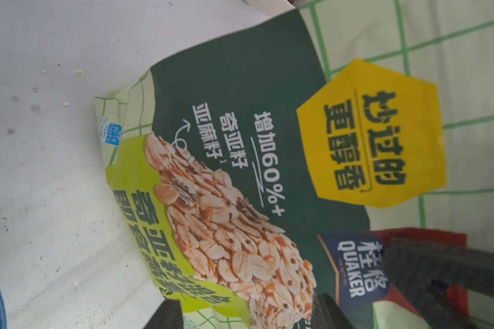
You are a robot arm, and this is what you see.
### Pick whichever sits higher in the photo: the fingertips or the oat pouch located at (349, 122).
the oat pouch located at (349, 122)

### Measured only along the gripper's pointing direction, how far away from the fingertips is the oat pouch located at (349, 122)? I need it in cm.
about 1.8cm

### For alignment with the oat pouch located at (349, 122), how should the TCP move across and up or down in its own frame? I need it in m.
right 0.037m and up 0.057m

